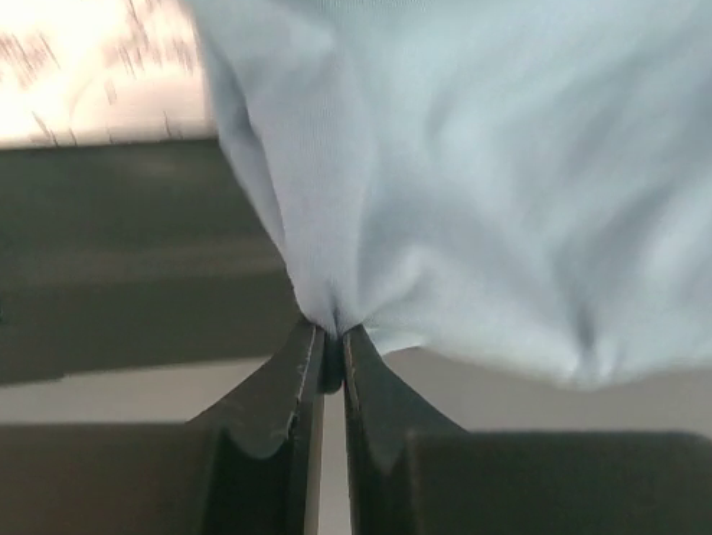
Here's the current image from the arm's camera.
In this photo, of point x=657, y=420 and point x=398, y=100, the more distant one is point x=657, y=420.
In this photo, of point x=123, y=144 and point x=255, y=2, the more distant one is point x=123, y=144.
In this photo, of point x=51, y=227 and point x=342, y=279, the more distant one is point x=51, y=227.
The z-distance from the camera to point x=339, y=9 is 161mm.
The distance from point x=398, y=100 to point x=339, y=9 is 33mm.
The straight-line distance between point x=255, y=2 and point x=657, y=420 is 351mm.
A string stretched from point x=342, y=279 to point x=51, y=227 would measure 123mm.
